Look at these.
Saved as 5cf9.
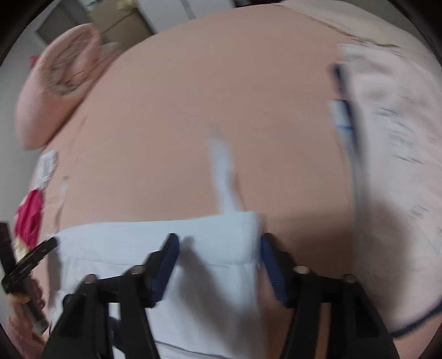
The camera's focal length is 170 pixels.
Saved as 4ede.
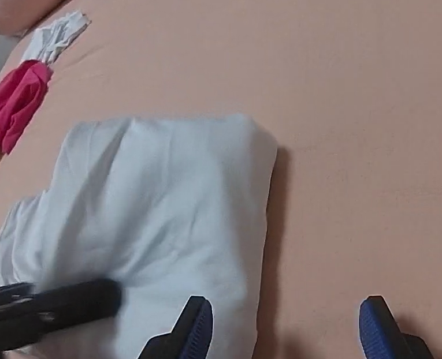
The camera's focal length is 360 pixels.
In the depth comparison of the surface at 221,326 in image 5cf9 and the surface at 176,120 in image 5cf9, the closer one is the surface at 221,326 in image 5cf9.
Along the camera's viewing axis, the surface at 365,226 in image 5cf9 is 10.3 cm out.
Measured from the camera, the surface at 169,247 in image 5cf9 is 10.5 cm away.
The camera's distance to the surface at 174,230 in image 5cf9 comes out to 13.7 cm.
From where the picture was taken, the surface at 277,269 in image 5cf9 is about 8.1 cm away.
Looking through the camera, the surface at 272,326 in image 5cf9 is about 9.7 cm away.
